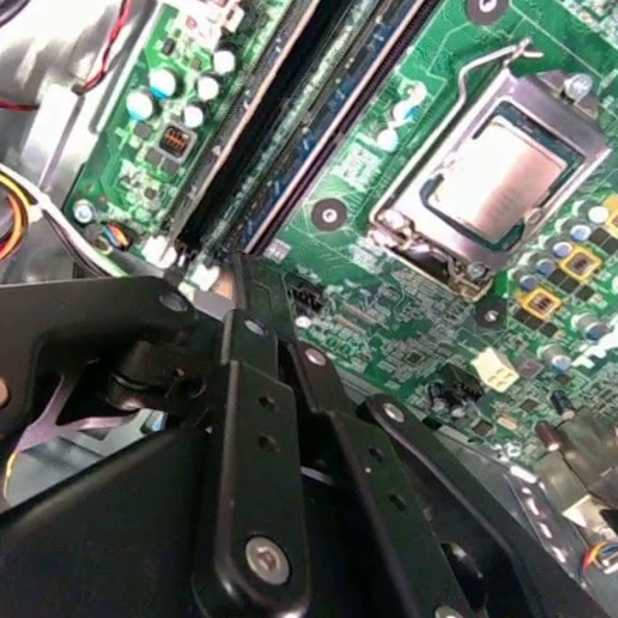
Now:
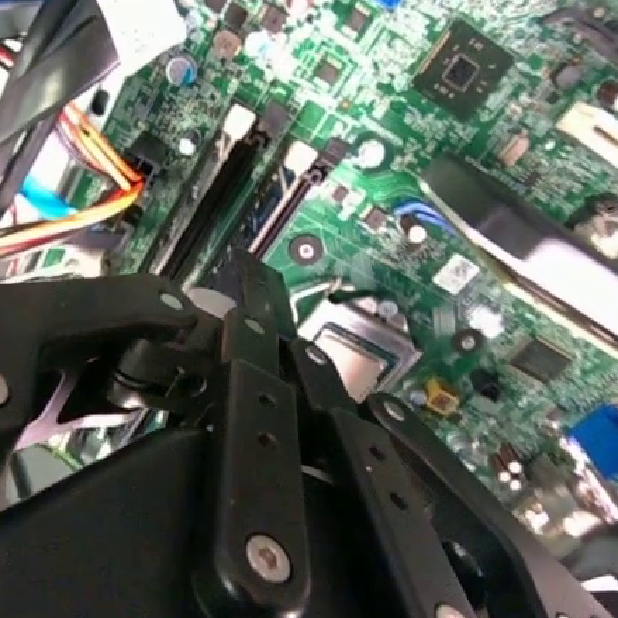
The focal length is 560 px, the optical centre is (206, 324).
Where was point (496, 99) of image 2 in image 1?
out of view
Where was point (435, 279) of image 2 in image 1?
out of view
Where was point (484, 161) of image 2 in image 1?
out of view
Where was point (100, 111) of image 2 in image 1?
out of view
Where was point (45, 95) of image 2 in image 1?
out of view
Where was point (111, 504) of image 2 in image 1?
on the gripper
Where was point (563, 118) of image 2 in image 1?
out of view
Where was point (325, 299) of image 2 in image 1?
[505, 69]
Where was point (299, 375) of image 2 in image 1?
on the gripper
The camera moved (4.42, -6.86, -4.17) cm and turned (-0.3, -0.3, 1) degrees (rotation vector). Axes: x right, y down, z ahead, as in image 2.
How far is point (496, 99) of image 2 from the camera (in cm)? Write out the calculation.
Match in image 1: out of view, so can't triangulate
Depth ≈ 16.9 cm
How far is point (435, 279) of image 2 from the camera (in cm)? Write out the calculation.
Match in image 1: out of view, so can't triangulate
Depth ≈ 20.2 cm
